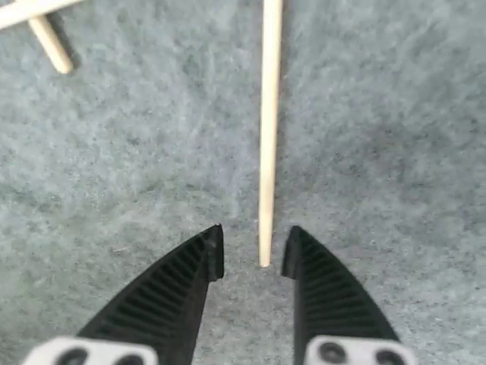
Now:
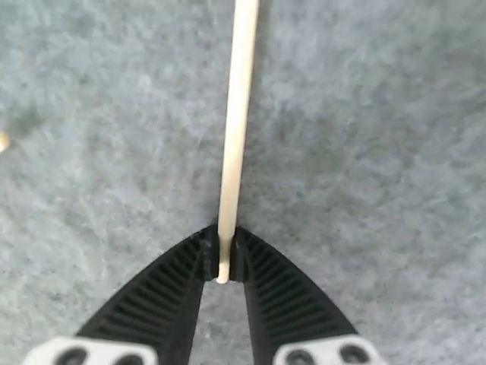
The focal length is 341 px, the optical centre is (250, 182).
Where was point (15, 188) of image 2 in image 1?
[153, 24]
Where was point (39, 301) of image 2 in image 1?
[123, 142]
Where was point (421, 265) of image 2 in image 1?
[462, 217]
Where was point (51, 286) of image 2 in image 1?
[141, 131]
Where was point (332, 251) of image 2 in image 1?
[398, 180]
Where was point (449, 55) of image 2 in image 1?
out of view
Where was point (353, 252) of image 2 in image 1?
[414, 187]
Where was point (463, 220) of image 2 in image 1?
out of view
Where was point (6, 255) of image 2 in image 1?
[112, 86]
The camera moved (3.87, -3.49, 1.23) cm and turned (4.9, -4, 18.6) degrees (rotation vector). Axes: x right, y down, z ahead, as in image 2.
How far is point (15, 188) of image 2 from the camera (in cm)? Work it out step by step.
Same point in image 1: (153, 24)
Lens distortion: small
With the camera's turn undone = (153, 24) rotated by (-4.9, 4, -18.6) degrees = (142, 93)
Disparity in x = 142 - 15 = 127 px
Pixels from centre = 142 - 250 = -108 px
Depth = (focal length * move right - pixels from centre * move ahead) / disparity = (341 * 3.87 - (-108) * 1.23) / 127 = (1319.67 - (-132.84)) / 127 = 1452.51 / 127 = 11.4 cm
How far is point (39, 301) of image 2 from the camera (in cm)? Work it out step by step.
Same point in image 1: (123, 142)
Lens distortion: small
With the camera's turn undone = (123, 142) rotated by (-4.9, 4, -18.6) degrees = (148, 209)
Disparity in x = 148 - 39 = 109 px
Pixels from centre = 148 - 250 = -102 px
Depth = (focal length * move right - pixels from centre * move ahead) / disparity = (341 * 3.87 - (-102) * 1.23) / 109 = (1319.67 - (-125.46)) / 109 = 1445.13 / 109 = 13.3 cm
